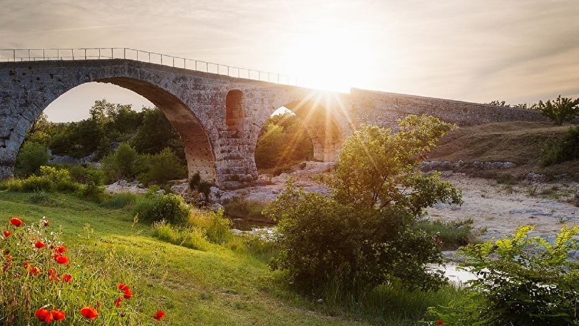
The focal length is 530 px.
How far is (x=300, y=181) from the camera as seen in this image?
33.7 metres

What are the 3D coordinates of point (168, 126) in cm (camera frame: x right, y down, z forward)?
(-1215, -358, 5216)

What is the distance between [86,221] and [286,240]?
5.28m

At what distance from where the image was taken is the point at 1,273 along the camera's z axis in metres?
3.05

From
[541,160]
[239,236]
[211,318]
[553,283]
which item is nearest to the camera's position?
[553,283]

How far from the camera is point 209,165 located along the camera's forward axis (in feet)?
113

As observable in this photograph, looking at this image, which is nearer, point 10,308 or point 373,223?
point 10,308

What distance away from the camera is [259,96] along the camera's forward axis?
36442mm

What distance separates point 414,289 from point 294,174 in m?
27.8

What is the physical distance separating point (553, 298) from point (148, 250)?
6.53 meters

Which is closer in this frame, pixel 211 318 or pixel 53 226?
pixel 211 318

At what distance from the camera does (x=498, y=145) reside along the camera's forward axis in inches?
1390

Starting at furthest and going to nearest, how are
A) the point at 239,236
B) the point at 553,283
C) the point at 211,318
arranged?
1. the point at 239,236
2. the point at 211,318
3. the point at 553,283

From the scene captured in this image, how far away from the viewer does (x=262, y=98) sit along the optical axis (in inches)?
1445

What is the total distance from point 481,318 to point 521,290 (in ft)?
1.57

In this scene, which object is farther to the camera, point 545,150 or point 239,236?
point 545,150

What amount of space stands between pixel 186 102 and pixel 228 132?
3898 mm

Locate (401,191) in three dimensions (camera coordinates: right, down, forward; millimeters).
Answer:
(2057, 556, 9897)

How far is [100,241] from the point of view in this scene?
28.4 ft

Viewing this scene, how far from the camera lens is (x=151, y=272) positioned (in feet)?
25.4

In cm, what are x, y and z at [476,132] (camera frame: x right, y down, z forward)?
(1448, -230, 4218)

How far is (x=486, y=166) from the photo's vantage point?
30953 millimetres

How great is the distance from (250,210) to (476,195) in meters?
11.0
